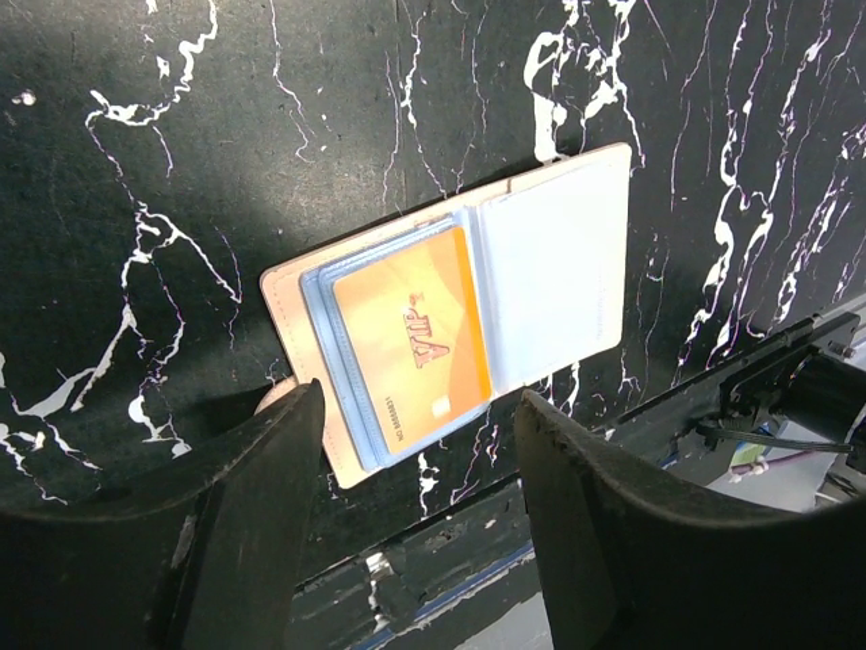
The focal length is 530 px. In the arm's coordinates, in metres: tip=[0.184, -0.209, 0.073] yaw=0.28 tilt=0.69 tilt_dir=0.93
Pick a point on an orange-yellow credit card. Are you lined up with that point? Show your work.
Orange-yellow credit card: at (407, 305)
Going straight down, the gripper lands at: (340, 326)
Gap right in the picture: about 0.027 m
Gap up in the picture: about 0.003 m
Picture right, in the arm's axes = (cos(yaw), sin(yaw)) = (cos(0.28), sin(0.28)) = (0.961, 0.276)
Picture up, in the arm's axes = (-sin(yaw), cos(yaw)) = (-0.276, 0.961)
Move = gap right * picture right + gap up * picture up = 0.027 * (0.961, 0.276) + 0.003 * (-0.276, 0.961) = (0.025, 0.010) m
Target = tip + move = (0.184, -0.209) + (0.025, 0.010) = (0.209, -0.199) m
Length of the move = sqrt(0.025^2 + 0.010^2) = 0.027 m
Lined up (within 0.02 m)? 0.027 >= 0.02, so no
